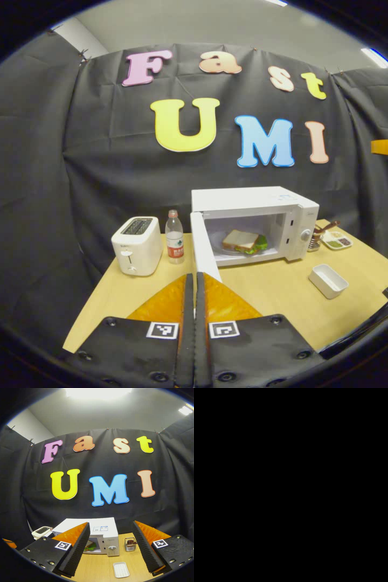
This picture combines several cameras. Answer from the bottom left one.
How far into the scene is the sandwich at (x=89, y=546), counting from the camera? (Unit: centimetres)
47.1cm

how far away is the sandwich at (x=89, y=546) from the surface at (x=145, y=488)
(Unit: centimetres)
78.3cm

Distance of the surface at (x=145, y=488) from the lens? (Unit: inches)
29.8in

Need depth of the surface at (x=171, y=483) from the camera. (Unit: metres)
0.683m

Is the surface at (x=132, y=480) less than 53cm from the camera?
no

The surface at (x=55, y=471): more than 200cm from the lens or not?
no

